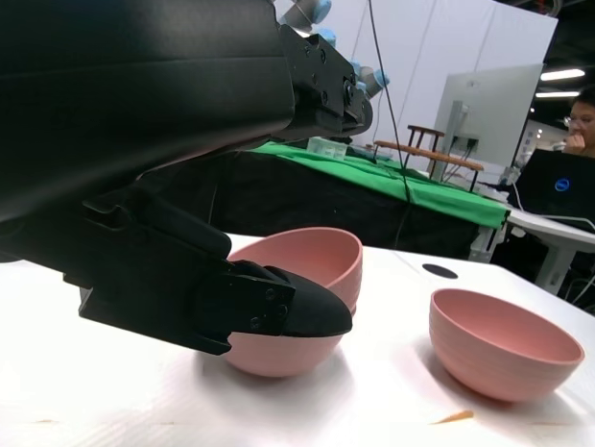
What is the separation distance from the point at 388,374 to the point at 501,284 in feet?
1.436

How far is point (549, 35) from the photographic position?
7.984 feet

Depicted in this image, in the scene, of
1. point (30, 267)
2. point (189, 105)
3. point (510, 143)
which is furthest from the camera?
point (510, 143)

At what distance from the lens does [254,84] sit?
0.082 m

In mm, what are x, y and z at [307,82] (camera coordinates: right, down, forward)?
(3, -41, 111)

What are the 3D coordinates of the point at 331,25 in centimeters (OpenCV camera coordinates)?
(19.1, -110.5, 210.4)

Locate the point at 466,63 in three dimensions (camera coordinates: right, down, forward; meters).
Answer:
(1.061, -0.999, 2.346)

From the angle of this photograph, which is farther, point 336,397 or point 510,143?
point 510,143

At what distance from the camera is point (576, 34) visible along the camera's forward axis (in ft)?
13.633

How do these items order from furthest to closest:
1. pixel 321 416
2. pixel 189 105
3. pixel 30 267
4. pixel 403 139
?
pixel 403 139 > pixel 30 267 > pixel 321 416 > pixel 189 105

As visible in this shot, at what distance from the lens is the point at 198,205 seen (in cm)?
89.6

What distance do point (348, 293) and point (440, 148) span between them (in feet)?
5.403

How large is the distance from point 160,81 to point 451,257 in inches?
45.77

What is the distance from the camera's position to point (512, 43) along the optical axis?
7.830 ft

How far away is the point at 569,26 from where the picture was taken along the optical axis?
13.734ft

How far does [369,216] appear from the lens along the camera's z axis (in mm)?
1015

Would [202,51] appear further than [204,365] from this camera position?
No

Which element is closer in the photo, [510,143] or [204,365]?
[204,365]

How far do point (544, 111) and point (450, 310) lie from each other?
525.9 centimetres

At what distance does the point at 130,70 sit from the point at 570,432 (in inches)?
14.67

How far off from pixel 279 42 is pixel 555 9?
5.315 meters

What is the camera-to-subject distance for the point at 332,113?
5.00 inches

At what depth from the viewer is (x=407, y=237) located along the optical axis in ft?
3.476
